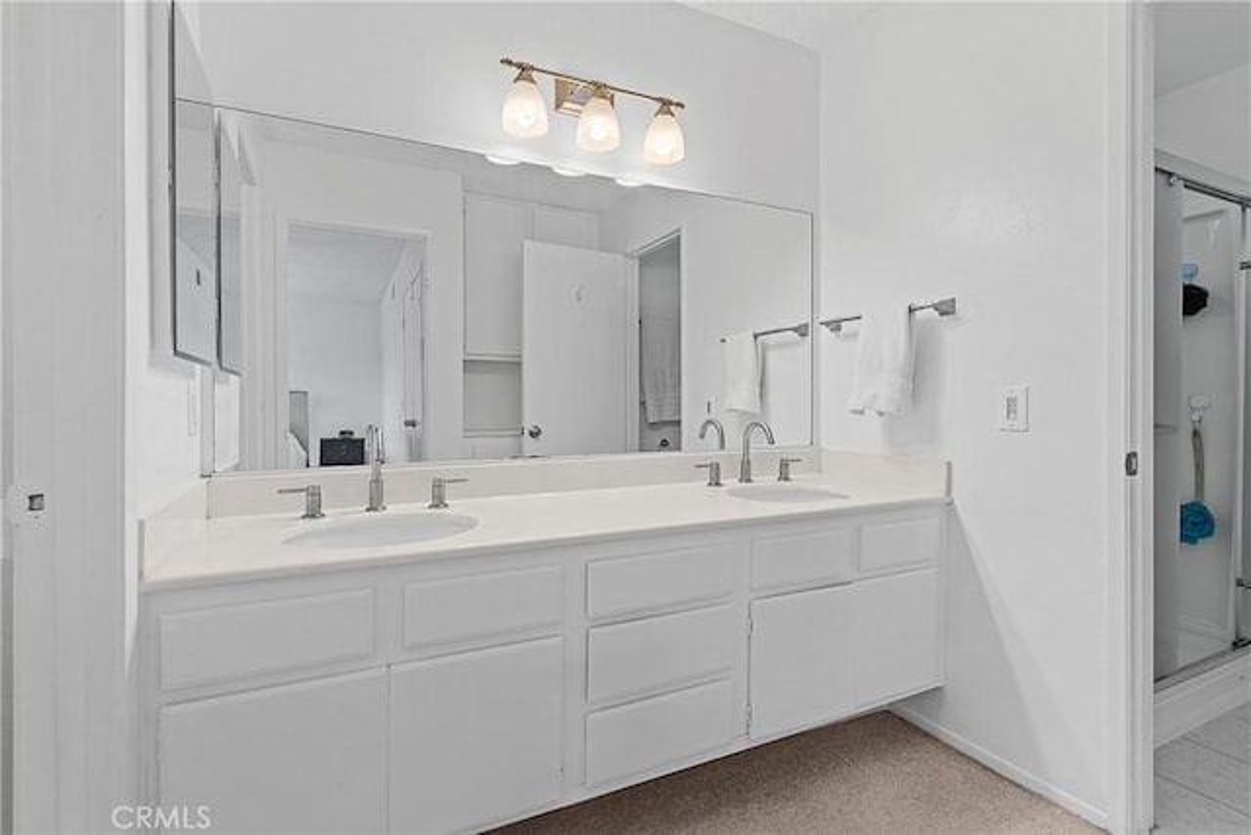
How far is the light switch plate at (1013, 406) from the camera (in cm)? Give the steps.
Edges: (1013, 386), (1013, 432)
Actual span ≈ 12.5 cm
Apparent span = 432 − 386 = 46 px
Focal length ≈ 650 px
Depth = focal length × actual span / apparent span = 650 × 12.5 / 46 = 176.6 cm
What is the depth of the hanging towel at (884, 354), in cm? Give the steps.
Edges: (892, 307), (877, 416)
Actual span ≈ 34.4 cm
Apparent span = √((892 − 877)² + (416 − 307)²) = 110 px
Depth = focal length × actual span / apparent span = 650 × 34.4 / 110 = 203.3 cm
